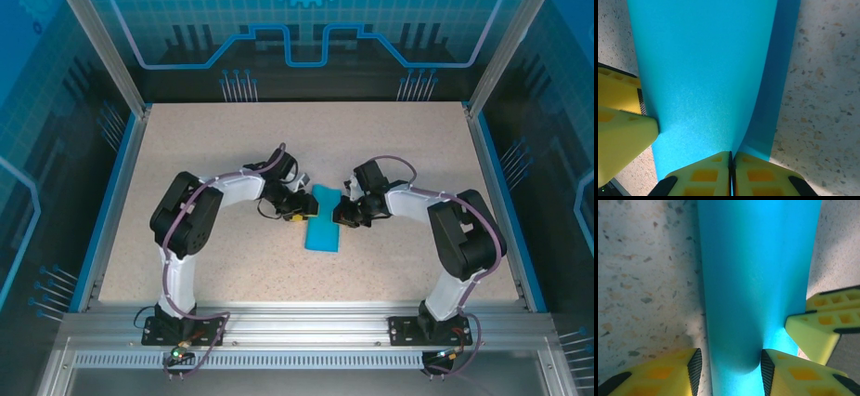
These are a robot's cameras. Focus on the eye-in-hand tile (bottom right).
To aim the arm at the sheet at <757, 273>, jog it 13 mm right and 48 mm up.
The estimated depth of the sheet at <757, 273> from the camera is 77 mm.
